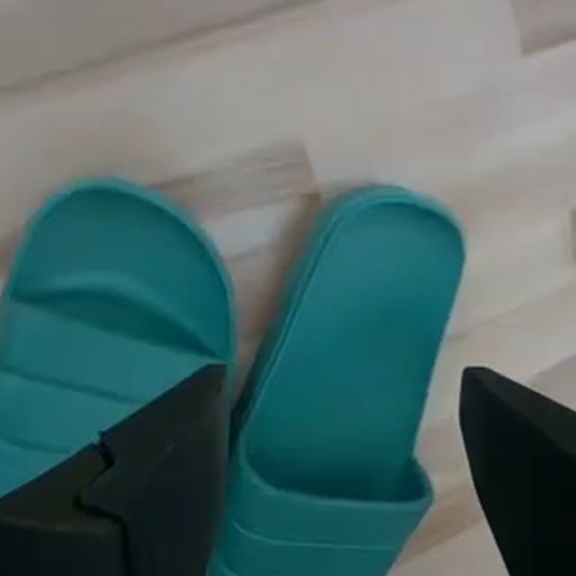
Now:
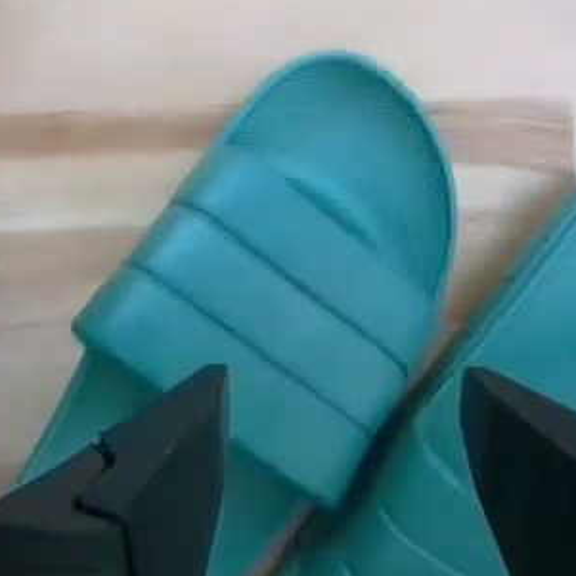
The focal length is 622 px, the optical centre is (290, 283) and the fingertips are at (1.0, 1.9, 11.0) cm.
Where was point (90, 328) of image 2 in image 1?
out of view
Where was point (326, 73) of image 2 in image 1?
[81, 199]
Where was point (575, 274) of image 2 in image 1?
[333, 284]
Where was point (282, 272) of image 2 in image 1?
[94, 388]
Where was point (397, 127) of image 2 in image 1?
[154, 224]
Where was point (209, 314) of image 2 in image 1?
[40, 446]
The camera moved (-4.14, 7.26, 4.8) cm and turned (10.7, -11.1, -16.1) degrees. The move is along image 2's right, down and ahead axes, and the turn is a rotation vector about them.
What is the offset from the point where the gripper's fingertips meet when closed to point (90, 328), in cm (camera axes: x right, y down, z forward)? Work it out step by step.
In image 1: out of view, so can't triangulate
Depth ≈ 17.8 cm
Right of the camera = (x − centre x) × depth / focal length = (90 − 290) × 17.8 / 622 = -5.7 cm
Down from the camera = (y − centre y) × depth / focal length = (328 − 283) × 17.8 / 622 = 1.3 cm
Offset = (right, down, depth) − fingertips = (-5.7, 1.3, 17.8) − (1.0, 1.9, 11.0) = (-6.7, -0.6, 6.8) cm
Is that point where the fingertips would close? no
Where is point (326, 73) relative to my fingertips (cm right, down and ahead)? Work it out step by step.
In image 1: (81, 199)
Lens distortion: small
Corrected for the turn = (81, 199) rotated by (-10.7, 11.1, 16.1) degrees = (223, 280)
Parallax in y = 280 − 73 = 207 px
Pixels from centre = 280 − 283 = -3 px
Depth = (focal length × move down − pixels from centre × move ahead) / parallax = (622 × 7.26 − (-3) × 4.8) / 207 = (4515.72 − (-14.4)) / 207 = 4530.12 / 207 = 21.9 cm
Right of the camera = (x − centre x) × depth / focal length = (326 − 290) × 21.9 / 622 = 1.3 cm
Down from the camera = (y − centre y) × depth / focal length = (73 − 283) × 21.9 / 622 = -7.4 cm
Offset = (right, down, depth) − fingertips = (1.3, -7.4, 21.9) − (1.0, 1.9, 11.0) = (0.3, -9.3, 10.9) cm
Is that point where the fingertips would close? no
